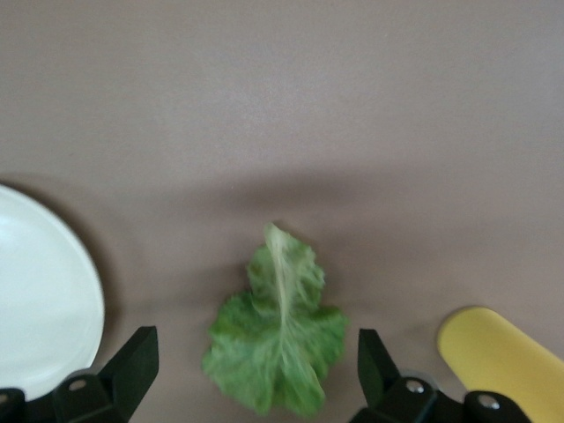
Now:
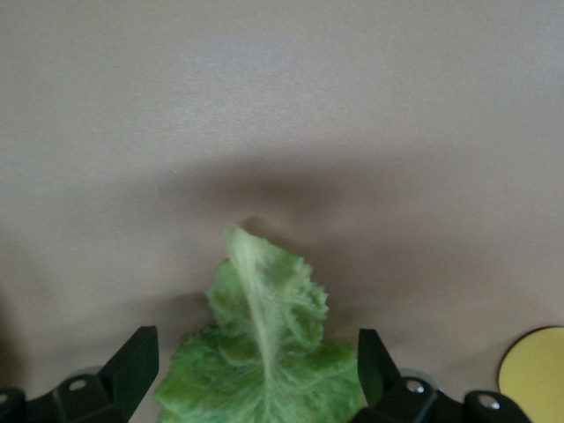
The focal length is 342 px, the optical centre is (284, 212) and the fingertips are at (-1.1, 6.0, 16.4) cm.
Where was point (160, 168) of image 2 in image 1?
[221, 180]
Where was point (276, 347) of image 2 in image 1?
[290, 305]
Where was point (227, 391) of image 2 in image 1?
[255, 332]
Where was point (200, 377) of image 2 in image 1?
[237, 322]
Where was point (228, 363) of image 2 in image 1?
[256, 314]
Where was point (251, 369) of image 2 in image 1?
[272, 319]
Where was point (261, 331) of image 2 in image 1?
[281, 293]
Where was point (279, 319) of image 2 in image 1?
[293, 286]
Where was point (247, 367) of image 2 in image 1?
[269, 317]
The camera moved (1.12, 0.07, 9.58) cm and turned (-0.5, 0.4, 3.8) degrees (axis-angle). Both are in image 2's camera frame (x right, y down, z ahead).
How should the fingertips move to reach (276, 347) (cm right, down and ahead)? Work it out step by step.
Same point in image 1: (290, 305)
Lens distortion: small
Without the rotation = (290, 305) rotated by (0.5, -0.4, -3.8) degrees = (294, 301)
Disparity in y = 301 − 347 = -46 px
Pixels from centre = 301 − 212 = 89 px
Depth = (focal length × move down − pixels from centre × move ahead) / disparity = (342 × 0.07 − 89 × 9.58) / (-46) = (23.94 − 852.62) / (-46) = -828.68 / (-46) = 18.0 cm
Right of the camera = (x − centre x) × depth / focal length = (276 − 284) × 18.0 / 342 = -0.4 cm
Down from the camera = (y − centre y) × depth / focal length = (347 − 212) × 18.0 / 342 = 7.1 cm
From the fingertips = (right, down, depth) − fingertips = (-0.4, 7.1, 18.0) − (-1.1, 6.0, 16.4) = (0.7, 1.1, 1.6) cm
Would closing now pinch that exact spot? maybe
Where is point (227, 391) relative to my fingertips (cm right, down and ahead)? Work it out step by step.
Same point in image 1: (255, 332)
Lens distortion: small
Without the rotation = (255, 332) rotated by (0.5, -0.4, -3.8) degrees = (261, 330)
Disparity in y = 330 − 391 = -61 px
Pixels from centre = 330 − 212 = 118 px
Depth = (focal length × move down − pixels from centre × move ahead) / disparity = (342 × 0.07 − 118 × 9.58) / (-61) = (23.94 − 1130.44) / (-61) = -1106.5 / (-61) = 18.1 cm
Right of the camera = (x − centre x) × depth / focal length = (227 − 284) × 18.1 / 342 = -3.0 cm
Down from the camera = (y − centre y) × depth / focal length = (391 − 212) × 18.1 / 342 = 9.5 cm
From the fingertips = (right, down, depth) − fingertips = (-3.0, 9.5, 18.1) − (-1.1, 6.0, 16.4) = (-1.9, 3.5, 1.7) cm
Would closing now pinch that exact spot? no
